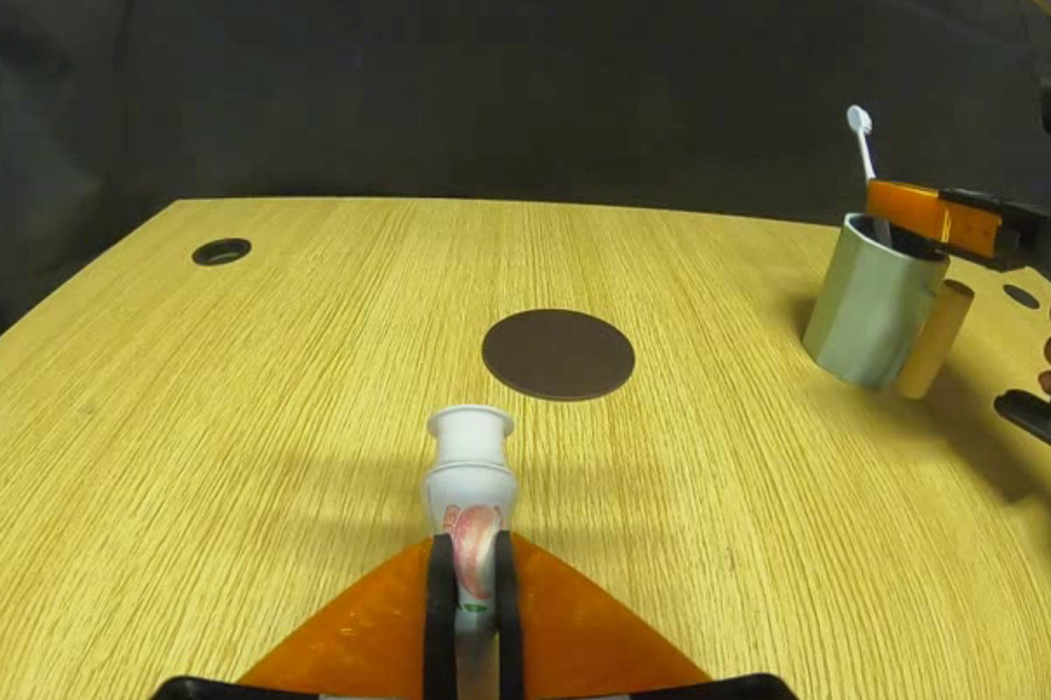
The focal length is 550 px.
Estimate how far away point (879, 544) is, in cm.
22.2
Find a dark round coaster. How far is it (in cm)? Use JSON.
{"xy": [555, 353], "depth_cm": 37.0}
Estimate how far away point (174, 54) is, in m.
0.469
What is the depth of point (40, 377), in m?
0.331
